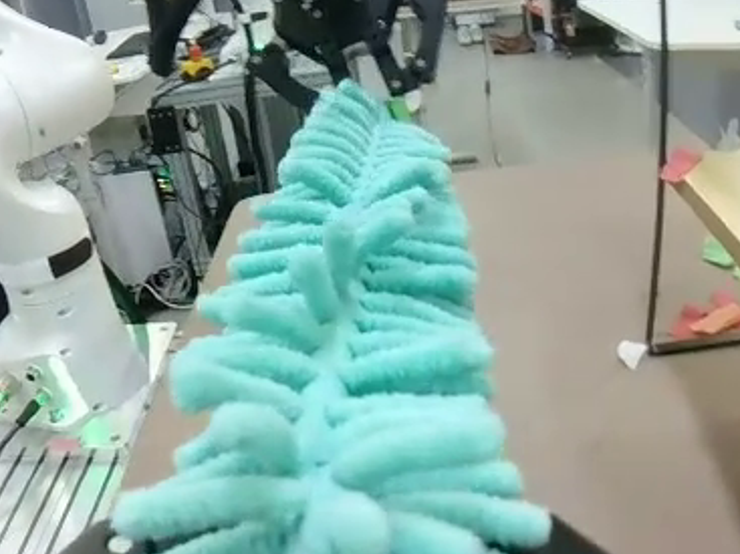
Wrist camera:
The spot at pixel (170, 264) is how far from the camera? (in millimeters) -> The spot at pixel (170, 264) appears at a camera distance of 2484 millimeters.
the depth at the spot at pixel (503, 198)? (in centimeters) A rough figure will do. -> The spot at pixel (503, 198) has a depth from the camera of 83 centimeters.
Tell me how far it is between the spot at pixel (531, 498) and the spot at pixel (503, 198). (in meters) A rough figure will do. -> Between the spot at pixel (531, 498) and the spot at pixel (503, 198), the distance is 0.45 meters.
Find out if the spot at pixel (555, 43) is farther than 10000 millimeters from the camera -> nope
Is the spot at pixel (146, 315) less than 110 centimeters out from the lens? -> nope
